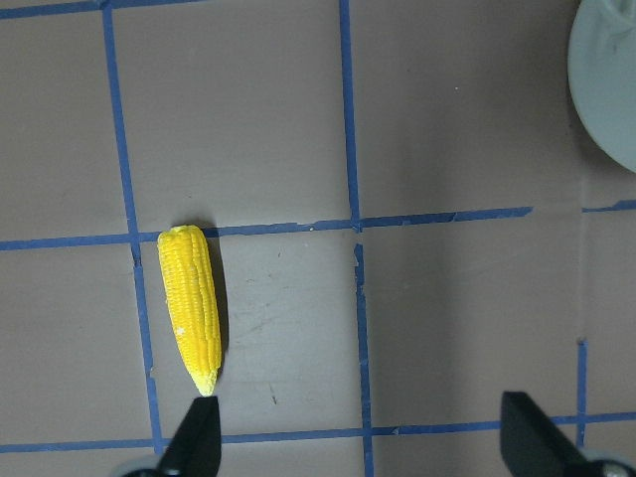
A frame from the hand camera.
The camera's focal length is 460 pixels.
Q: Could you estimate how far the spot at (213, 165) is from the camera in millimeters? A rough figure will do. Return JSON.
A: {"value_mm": 492}
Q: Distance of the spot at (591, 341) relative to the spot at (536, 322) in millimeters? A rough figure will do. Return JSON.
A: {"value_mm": 67}
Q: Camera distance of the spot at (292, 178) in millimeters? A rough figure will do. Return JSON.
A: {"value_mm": 491}
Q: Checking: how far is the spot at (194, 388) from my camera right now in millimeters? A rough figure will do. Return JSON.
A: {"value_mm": 531}
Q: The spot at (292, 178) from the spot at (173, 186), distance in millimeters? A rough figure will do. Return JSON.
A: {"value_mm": 129}
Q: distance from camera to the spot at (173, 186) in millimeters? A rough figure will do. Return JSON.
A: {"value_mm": 496}
